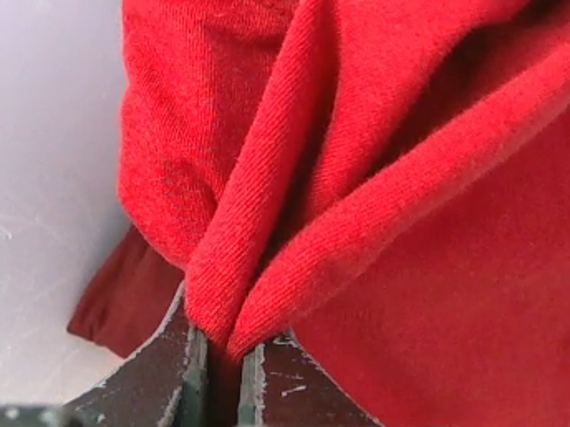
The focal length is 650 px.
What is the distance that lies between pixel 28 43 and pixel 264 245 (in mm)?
307

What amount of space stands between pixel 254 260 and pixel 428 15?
0.177ft

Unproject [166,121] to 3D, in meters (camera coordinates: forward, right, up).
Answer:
(0.128, -0.023, 0.018)

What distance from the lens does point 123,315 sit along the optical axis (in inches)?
15.63

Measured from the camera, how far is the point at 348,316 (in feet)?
0.451

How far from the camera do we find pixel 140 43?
0.133m

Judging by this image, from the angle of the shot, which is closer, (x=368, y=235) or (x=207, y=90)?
(x=368, y=235)

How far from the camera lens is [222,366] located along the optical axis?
0.097 meters

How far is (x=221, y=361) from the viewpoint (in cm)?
9.9

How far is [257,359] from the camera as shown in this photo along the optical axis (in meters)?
0.098

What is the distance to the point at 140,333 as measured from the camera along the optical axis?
390 mm

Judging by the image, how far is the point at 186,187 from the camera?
12.7cm

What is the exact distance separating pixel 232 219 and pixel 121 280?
314mm

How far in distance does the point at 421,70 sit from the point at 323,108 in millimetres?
19

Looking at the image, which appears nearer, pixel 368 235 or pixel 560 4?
pixel 368 235

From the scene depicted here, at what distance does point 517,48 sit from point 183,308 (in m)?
0.082

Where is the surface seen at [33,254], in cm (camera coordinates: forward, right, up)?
(38.3, -15.0, -2.4)

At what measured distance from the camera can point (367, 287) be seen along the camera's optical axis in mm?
138

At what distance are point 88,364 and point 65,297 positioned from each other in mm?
54

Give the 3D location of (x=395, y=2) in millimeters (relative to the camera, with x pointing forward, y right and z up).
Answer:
(118, 20, 38)
